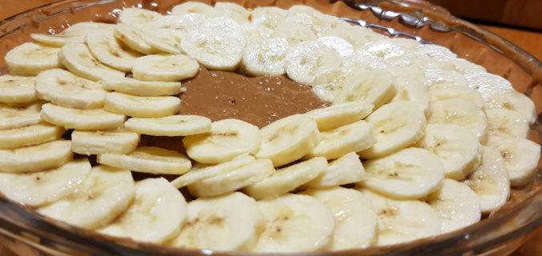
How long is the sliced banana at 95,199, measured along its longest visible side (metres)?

0.034 meters

